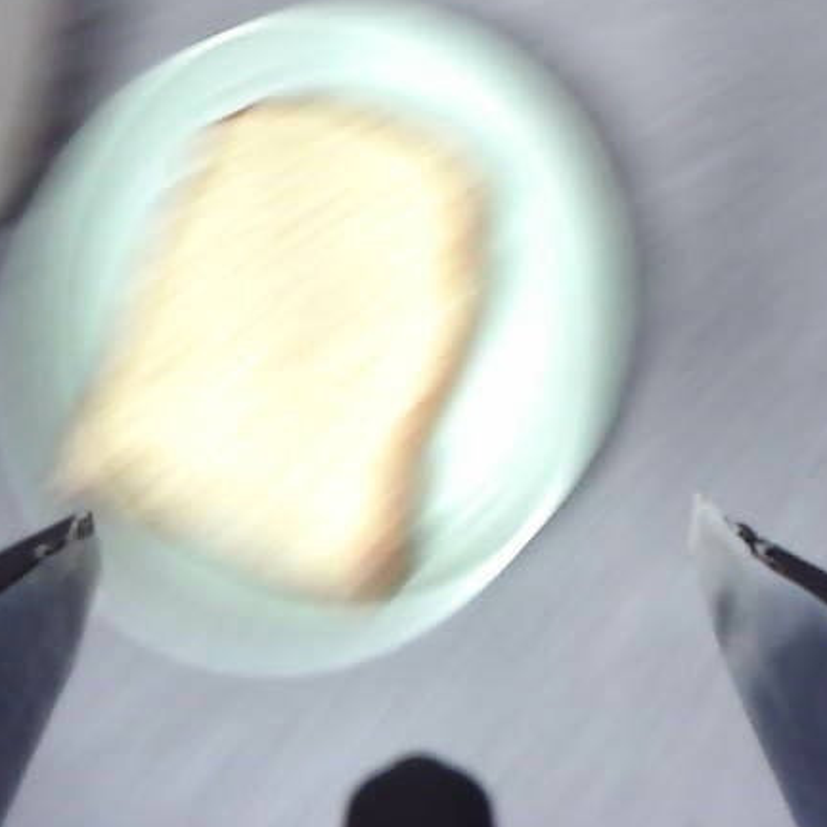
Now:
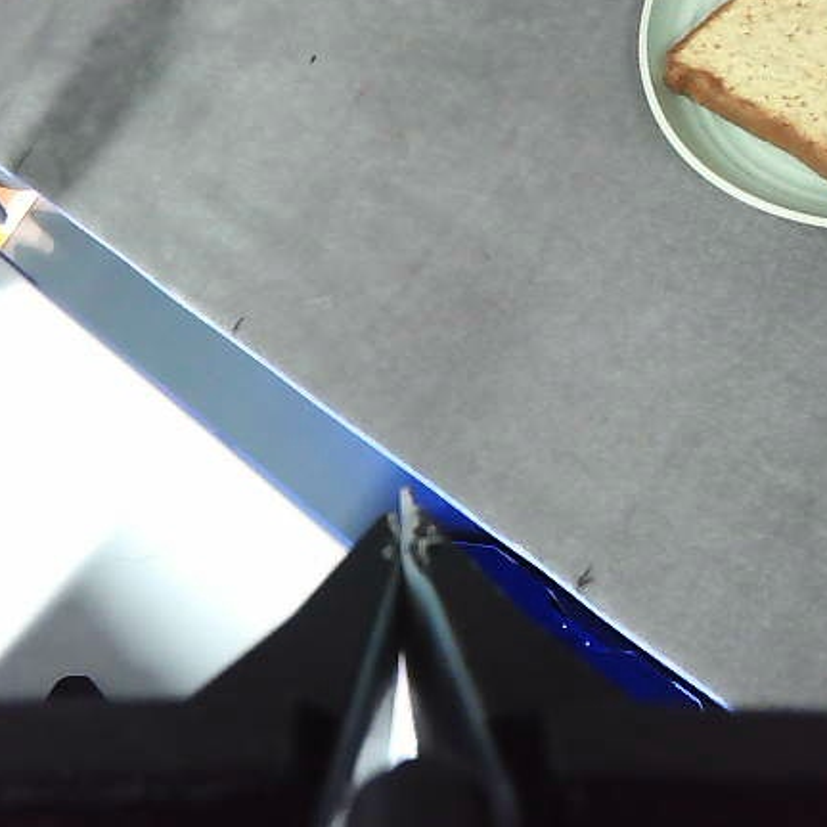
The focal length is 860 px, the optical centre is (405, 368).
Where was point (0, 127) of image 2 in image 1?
out of view
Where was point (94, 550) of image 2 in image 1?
out of view
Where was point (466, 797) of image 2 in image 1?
on the gripper
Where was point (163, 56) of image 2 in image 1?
out of view
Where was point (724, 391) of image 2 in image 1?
out of view
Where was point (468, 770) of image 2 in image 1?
on the gripper
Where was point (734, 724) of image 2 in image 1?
on the gripper
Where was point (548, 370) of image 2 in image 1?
out of view
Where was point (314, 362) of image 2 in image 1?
out of view
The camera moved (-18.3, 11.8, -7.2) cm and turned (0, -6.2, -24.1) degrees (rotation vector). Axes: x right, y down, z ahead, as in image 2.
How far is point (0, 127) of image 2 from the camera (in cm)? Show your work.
Match in image 1: out of view, so can't triangulate
Depth by eye ≈ 56.6 cm
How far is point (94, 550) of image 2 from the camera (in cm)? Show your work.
Match in image 1: out of view, so can't triangulate
Depth by eye ≈ 44.0 cm
